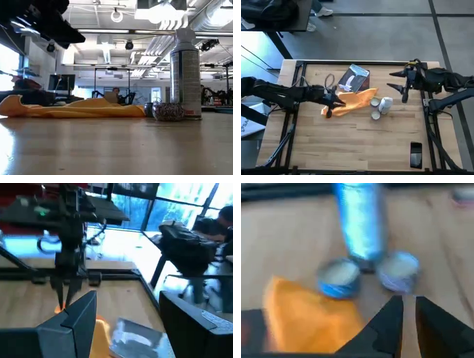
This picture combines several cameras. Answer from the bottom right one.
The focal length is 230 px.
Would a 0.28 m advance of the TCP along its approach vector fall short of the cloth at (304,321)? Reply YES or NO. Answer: NO
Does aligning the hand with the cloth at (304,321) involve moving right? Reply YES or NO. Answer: NO
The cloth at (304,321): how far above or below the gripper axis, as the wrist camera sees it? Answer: That's 0.109 m down, gripper frame.
